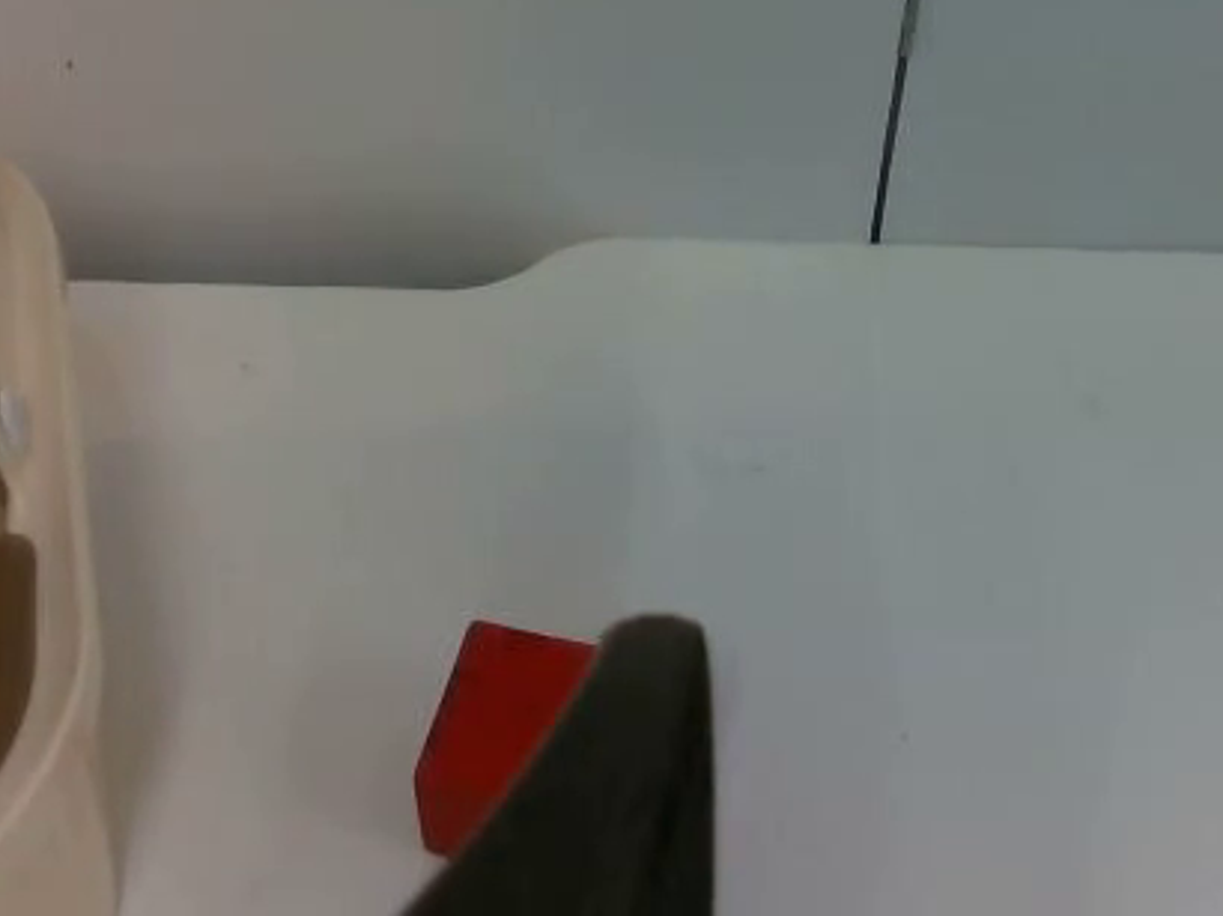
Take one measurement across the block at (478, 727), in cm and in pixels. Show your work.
Actual span: about 6.2 cm
Edge pixels: (418, 823), (538, 634)
Apparent span = sqrt((538 - 418)^2 + (823 - 634)^2) = 224 px
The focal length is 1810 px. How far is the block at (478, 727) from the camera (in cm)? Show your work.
Depth = focal length * actual span / apparent span = 1810 * 6.2 / 224 = 50.1 cm
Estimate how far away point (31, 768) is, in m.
0.40
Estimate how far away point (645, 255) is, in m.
0.71
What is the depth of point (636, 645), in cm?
10.9
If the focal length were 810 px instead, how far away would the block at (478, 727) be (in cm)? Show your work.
Depth = focal length * actual span / apparent span = 810 * 6.2 / 224 = 22.4 cm
